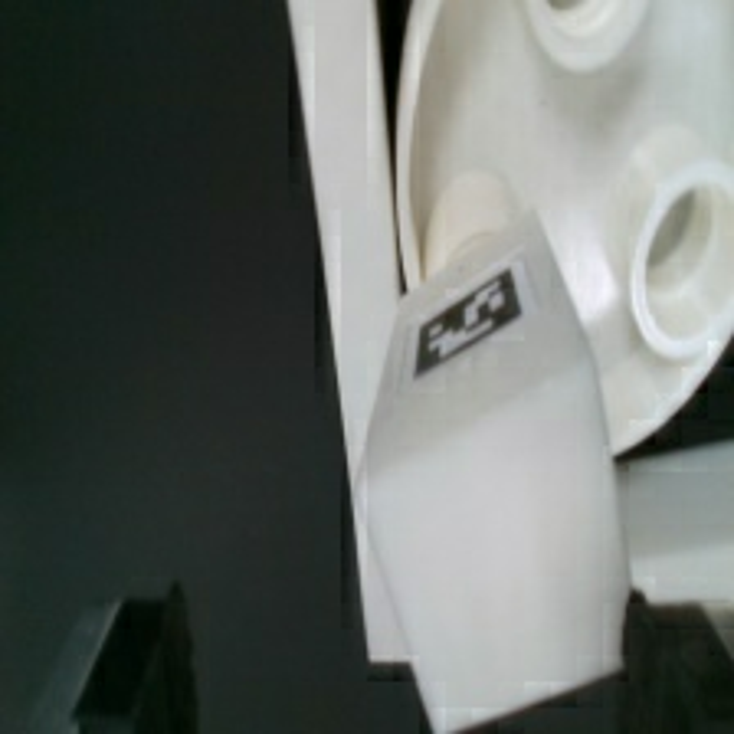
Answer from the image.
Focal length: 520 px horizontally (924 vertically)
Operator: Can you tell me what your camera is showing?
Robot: It shows a white angular piece with a black-and-white marker on it, in front of a round white part with raised tubular sockets, on a dark surface.
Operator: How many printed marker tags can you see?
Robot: I can see one printed marker tag.
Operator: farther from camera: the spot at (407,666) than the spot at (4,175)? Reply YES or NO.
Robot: YES.
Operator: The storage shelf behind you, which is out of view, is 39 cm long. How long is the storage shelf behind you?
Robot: The storage shelf is 39 cm long.
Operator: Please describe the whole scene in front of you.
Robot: A white, angular plastic piece with a printed marker near its top end is in the middle of the view, with dark gripper fingers at the lower left and lower right. Behind it at the upper right is a round white part with tubular sockets, and a long white strip runs down beside it. The left side is mostly a plain, dark surface.
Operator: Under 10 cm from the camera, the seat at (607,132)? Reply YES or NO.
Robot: NO.
